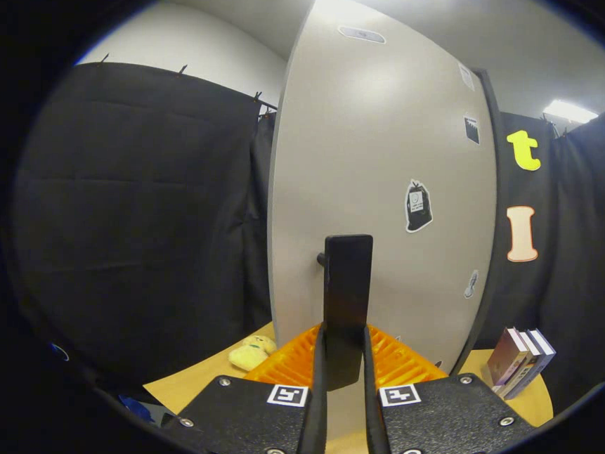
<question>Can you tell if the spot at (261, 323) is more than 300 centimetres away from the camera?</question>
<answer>no</answer>
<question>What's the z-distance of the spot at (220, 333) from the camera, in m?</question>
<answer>The depth is 1.113 metres.</answer>
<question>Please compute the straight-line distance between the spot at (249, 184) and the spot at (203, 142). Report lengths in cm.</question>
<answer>Just about 39.2 centimetres.</answer>
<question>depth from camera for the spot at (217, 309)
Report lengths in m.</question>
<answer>Somewhere near 1.117 metres.</answer>
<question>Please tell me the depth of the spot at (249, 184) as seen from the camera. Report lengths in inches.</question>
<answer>Estimated at 50.3 inches.</answer>
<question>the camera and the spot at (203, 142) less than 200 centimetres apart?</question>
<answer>yes</answer>
